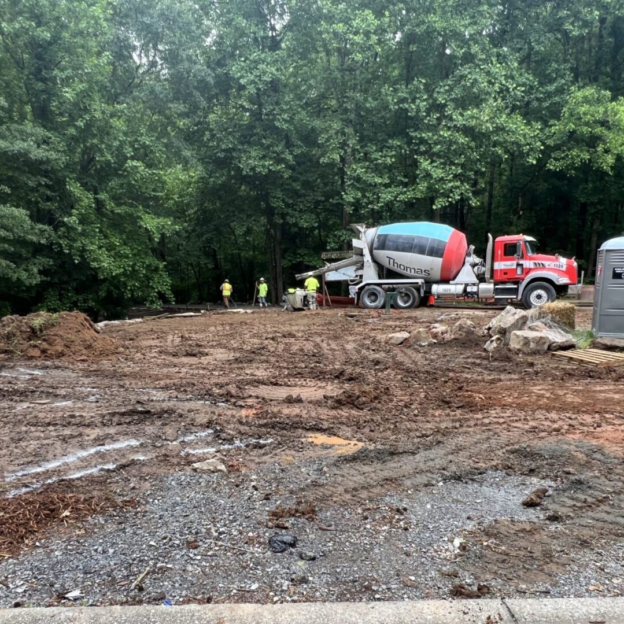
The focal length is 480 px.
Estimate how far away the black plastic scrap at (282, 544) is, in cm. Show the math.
Edges: (268, 543), (296, 543)
Physical size ≈ 19.9 cm
Apparent size = 296 - 268 = 28 px
Distance = focal length × physical size / apparent size = 480 × 19.9 / 28 = 341.1 cm
